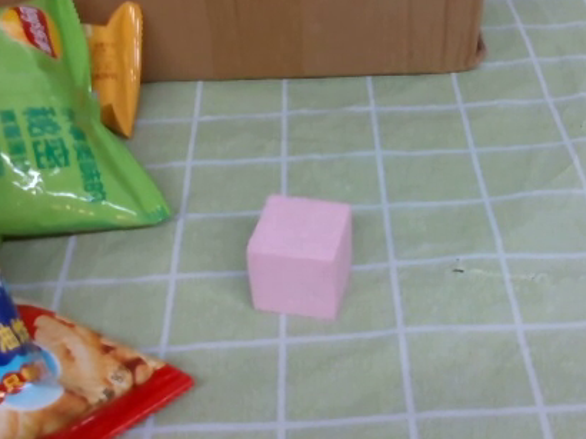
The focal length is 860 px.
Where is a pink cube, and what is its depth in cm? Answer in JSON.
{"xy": [302, 256], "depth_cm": 34.7}
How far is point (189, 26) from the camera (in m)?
0.478
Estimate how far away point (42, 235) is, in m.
0.408
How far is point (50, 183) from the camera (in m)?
0.384
